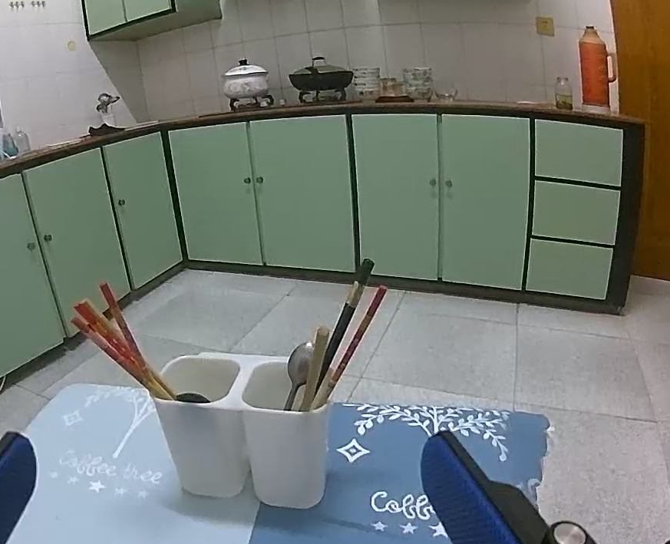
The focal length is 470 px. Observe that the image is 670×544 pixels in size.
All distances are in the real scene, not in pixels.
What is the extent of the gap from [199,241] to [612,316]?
1.984 metres

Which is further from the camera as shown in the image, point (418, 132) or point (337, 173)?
point (337, 173)

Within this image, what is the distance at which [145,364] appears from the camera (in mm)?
352

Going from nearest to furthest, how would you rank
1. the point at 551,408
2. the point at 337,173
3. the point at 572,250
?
the point at 551,408
the point at 572,250
the point at 337,173

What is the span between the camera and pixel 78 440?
463 mm

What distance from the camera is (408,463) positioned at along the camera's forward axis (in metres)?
0.444

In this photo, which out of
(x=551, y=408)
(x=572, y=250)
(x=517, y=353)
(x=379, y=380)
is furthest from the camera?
(x=572, y=250)

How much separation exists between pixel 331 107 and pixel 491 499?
74.21 inches

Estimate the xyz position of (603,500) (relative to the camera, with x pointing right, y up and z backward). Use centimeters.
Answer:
(69.4, -52.2, -92.0)

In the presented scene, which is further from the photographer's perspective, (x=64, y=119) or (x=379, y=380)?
(x=64, y=119)

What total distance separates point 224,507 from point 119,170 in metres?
1.829

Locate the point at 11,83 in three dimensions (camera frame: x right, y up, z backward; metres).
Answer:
(-1.505, 0.976, -1.764)

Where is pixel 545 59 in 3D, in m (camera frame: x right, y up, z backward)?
(1.048, 1.001, -1.927)

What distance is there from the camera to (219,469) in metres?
0.385

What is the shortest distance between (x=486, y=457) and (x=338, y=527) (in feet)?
0.569

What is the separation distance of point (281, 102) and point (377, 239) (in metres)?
0.987

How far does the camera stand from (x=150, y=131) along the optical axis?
205.8 cm

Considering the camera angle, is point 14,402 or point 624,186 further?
point 624,186

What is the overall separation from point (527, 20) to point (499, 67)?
295mm

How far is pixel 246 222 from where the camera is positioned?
218.9 cm

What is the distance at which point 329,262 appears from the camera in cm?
212.6

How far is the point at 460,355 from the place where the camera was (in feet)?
5.075

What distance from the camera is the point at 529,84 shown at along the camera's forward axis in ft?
6.556
